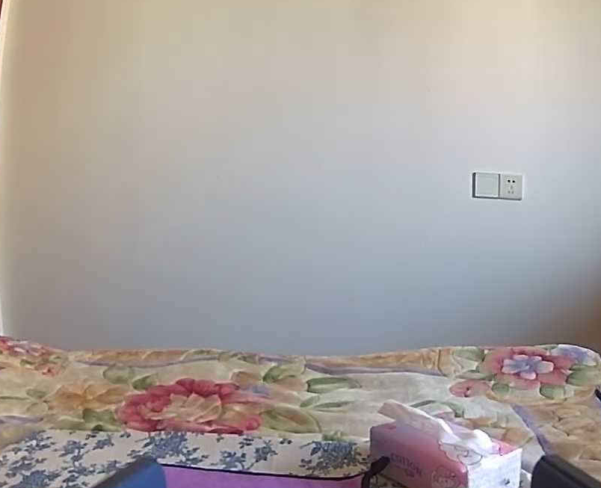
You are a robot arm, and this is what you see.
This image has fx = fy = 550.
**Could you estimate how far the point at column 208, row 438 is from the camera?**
0.7 meters.

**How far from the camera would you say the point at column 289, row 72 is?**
1.8 meters.

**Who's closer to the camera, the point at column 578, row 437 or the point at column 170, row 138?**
The point at column 578, row 437.

